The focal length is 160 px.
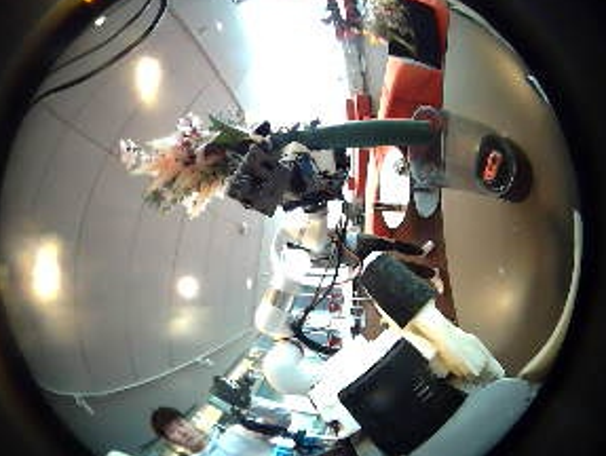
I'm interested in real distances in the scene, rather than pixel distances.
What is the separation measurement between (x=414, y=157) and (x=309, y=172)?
0.182 m

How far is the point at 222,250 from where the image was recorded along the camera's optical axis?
2.348m

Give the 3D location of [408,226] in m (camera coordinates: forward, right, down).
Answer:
(2.006, 1.472, -0.026)

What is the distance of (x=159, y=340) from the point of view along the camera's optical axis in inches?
41.62

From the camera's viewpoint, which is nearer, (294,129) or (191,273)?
(294,129)

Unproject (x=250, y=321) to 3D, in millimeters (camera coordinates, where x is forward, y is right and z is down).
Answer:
(3004, -1117, 2044)

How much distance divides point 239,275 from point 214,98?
3.165 meters

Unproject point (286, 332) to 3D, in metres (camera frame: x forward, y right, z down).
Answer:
(0.383, -0.042, 0.286)

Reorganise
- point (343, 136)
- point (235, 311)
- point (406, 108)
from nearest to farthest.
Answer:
point (343, 136), point (406, 108), point (235, 311)

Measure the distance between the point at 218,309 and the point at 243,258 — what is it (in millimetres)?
1084

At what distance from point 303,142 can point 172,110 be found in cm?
224.4

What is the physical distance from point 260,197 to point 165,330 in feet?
7.058

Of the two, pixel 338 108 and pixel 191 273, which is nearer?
pixel 191 273

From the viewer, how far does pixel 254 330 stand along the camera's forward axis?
124.18 inches

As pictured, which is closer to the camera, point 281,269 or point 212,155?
point 212,155

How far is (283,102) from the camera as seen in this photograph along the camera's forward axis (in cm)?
346.6

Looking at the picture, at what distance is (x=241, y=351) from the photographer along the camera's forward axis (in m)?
2.602

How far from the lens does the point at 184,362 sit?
1297mm

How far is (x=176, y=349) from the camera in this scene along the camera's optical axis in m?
1.242

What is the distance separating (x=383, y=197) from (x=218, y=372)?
147.01 inches

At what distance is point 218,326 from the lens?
6.806ft

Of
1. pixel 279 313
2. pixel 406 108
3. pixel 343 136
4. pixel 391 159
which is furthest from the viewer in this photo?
pixel 391 159

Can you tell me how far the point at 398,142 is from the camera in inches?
6.94
